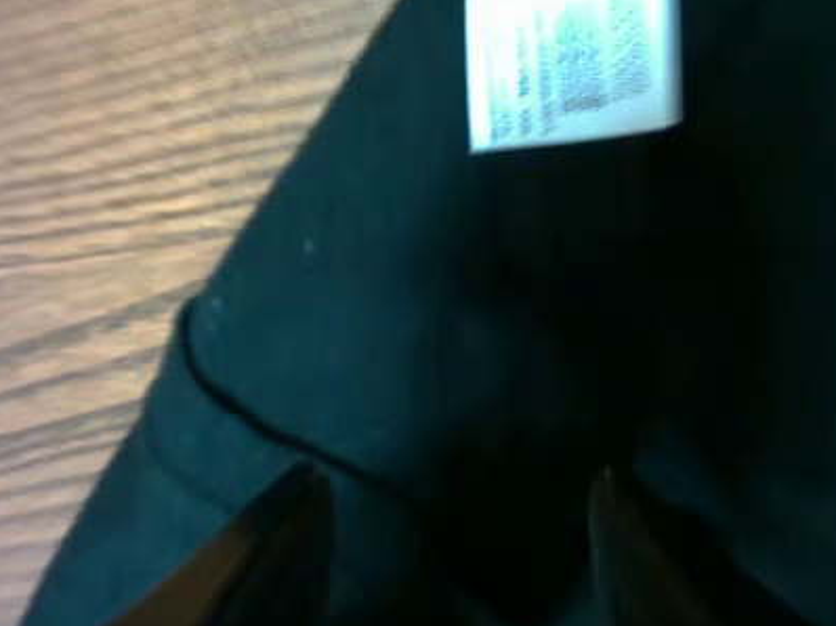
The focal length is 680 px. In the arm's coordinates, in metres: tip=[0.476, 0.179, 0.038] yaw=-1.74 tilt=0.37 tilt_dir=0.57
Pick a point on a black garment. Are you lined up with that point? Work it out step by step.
Black garment: at (671, 284)
Where the gripper would land: (513, 394)
Error right in the image ≈ 0.029 m
Error up in the image ≈ 0.023 m
Image right, in the arm's axes = (cos(yaw), sin(yaw)) = (cos(-1.74), sin(-1.74)) = (-0.168, -0.986)
Image up, in the arm's axes = (-sin(yaw), cos(yaw)) = (0.986, -0.168)
Move = error right × image right + error up × image up = 0.029 × (-0.168, -0.986) + 0.023 × (0.986, -0.168) = (0.018, -0.032) m
Target = tip + move = (0.476, 0.179) + (0.018, -0.032) = (0.494, 0.147) m
Distance to move = √(0.018² + (-0.032)²) = 0.037 m
Lined up (within 0.02 m)? 0.037 ≥ 0.02, so no
